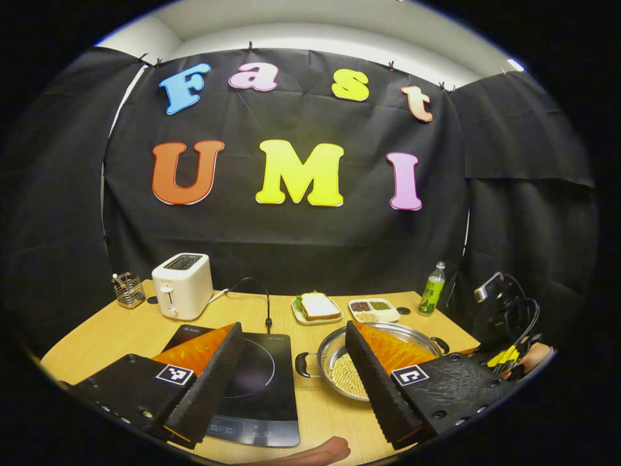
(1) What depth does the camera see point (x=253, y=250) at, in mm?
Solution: 765 millimeters
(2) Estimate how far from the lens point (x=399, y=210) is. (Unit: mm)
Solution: 789 millimeters
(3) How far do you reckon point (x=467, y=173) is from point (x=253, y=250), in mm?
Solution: 1128 millimeters
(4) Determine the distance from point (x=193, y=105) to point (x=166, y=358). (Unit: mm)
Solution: 978 millimeters
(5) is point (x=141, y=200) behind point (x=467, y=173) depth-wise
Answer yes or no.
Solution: No
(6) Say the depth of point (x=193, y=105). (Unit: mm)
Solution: 615 millimeters
